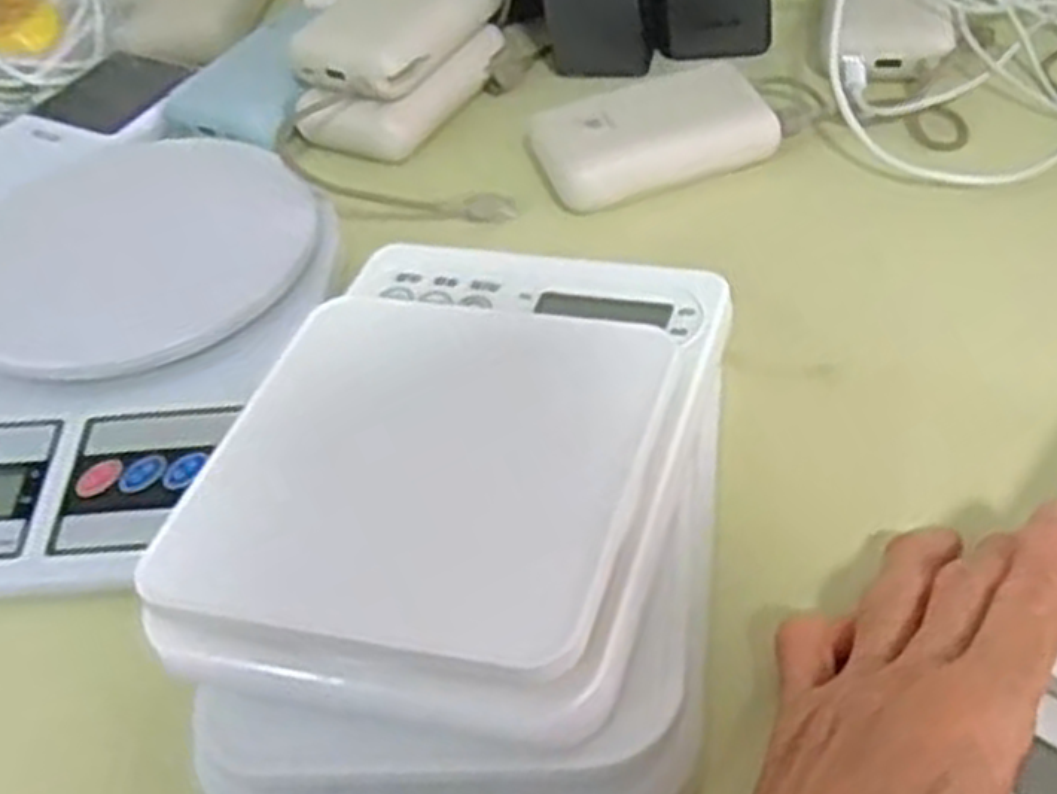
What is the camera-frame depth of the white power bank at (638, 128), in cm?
53.3
